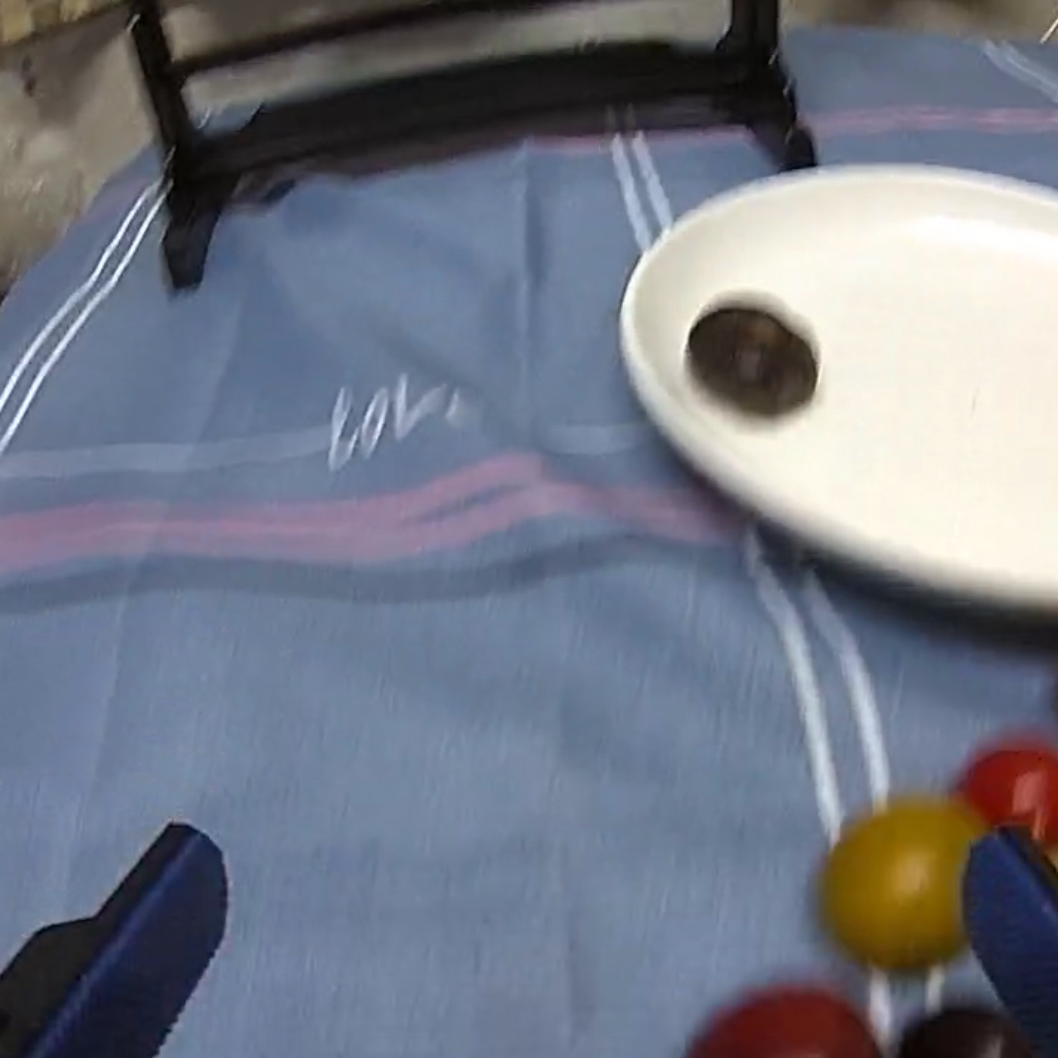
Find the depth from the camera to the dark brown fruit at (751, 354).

28.9 cm

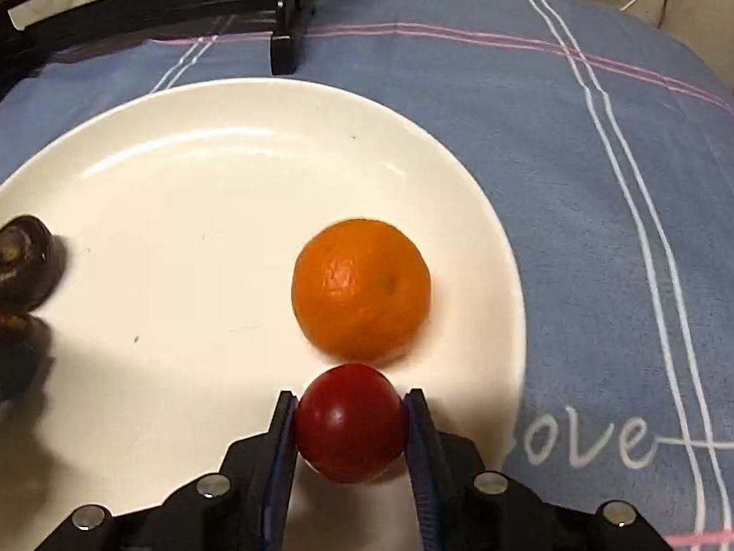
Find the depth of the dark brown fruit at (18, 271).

14.6 cm

